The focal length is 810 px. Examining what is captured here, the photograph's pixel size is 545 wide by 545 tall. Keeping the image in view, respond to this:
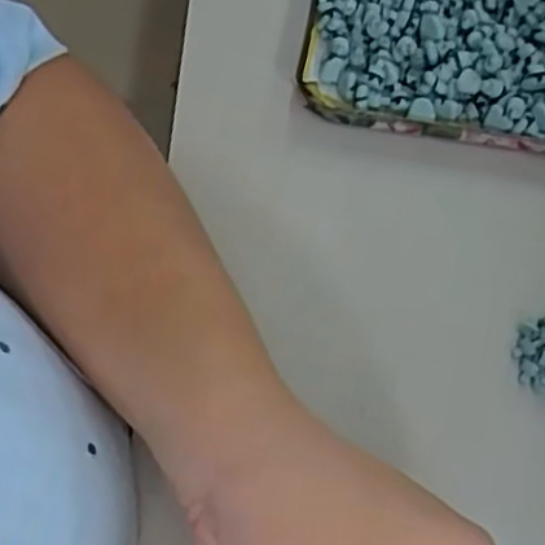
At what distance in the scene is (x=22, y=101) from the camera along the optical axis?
0.328 metres

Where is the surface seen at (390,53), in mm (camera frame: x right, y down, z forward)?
(54, -98, 369)

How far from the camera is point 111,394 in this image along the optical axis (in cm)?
27.3

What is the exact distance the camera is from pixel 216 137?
384 mm

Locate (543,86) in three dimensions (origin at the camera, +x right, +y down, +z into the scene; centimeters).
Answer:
(11.9, -8.1, 35.3)

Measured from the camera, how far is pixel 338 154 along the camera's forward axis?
1.207 feet

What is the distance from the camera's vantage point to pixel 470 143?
356 millimetres

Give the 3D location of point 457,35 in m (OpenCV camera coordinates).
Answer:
(0.084, -0.106, 0.368)

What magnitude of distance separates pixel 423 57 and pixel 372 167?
0.054 meters

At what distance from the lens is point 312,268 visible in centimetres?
35.8

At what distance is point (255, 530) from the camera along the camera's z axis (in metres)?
0.214

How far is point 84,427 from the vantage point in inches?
10.58

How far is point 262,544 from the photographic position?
0.699ft

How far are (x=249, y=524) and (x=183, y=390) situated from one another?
43 millimetres
